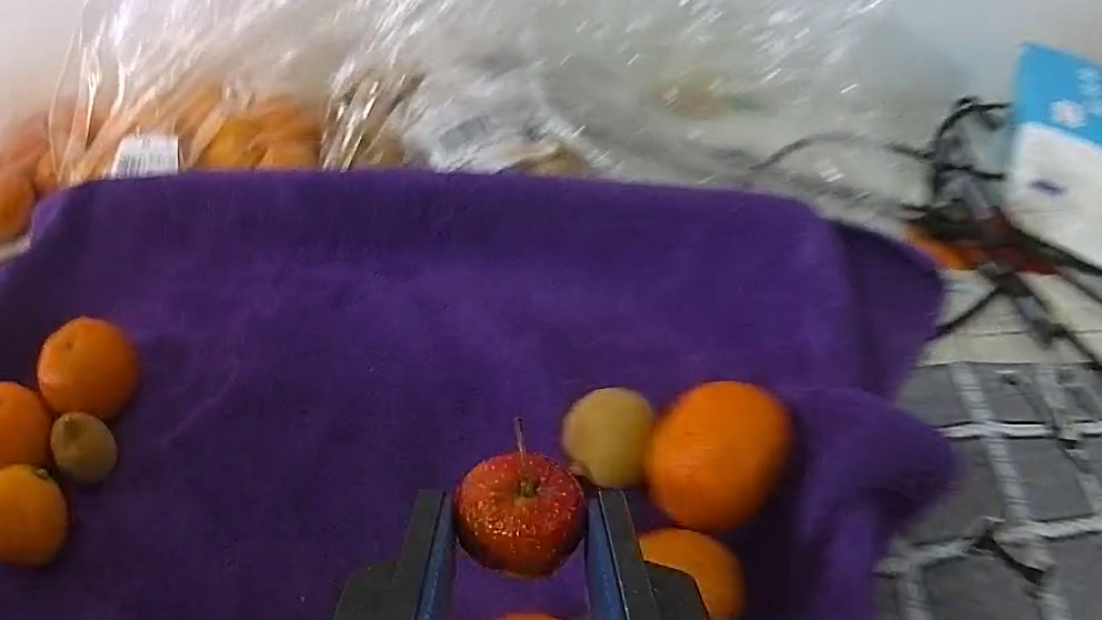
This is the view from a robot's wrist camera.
gripper opening for the small red apple (cm) = 2.2
the yellowish fruit at pixel <608, 426> depth from viewpoint (cm) = 17.9
the orange at pixel <719, 451> distance from viewpoint (cm) = 15.9
